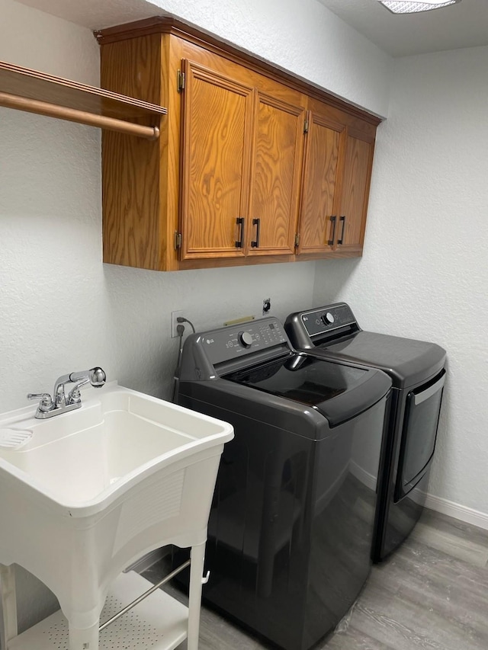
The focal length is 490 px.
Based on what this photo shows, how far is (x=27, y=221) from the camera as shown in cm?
149

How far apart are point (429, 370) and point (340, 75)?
4.43 ft

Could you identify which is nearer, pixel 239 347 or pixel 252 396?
pixel 252 396

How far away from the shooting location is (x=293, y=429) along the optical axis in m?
1.58

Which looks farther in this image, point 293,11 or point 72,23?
point 293,11

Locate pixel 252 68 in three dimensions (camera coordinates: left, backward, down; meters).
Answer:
(-0.03, -1.70, -0.88)

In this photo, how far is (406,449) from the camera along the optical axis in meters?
2.19

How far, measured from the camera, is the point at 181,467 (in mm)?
1334

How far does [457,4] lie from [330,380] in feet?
4.74

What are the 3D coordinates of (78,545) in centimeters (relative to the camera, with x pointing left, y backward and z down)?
(36, -109, 48)

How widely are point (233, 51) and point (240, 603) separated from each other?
1.95 m

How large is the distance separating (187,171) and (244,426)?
86cm

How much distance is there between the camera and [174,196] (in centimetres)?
152

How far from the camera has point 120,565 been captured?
4.22 feet

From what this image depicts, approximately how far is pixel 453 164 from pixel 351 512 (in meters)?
1.73

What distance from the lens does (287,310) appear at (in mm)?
2789

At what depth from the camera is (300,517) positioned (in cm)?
162

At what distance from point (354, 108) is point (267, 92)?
73 centimetres

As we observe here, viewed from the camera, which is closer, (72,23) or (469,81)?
(72,23)

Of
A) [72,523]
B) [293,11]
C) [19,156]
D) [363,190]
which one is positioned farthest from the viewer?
[363,190]

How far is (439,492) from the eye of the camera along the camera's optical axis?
2.72 meters

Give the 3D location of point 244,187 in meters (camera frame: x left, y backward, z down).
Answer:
(0.00, -1.77, -0.49)

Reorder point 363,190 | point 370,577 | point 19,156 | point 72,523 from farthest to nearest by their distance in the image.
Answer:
point 363,190 → point 370,577 → point 19,156 → point 72,523
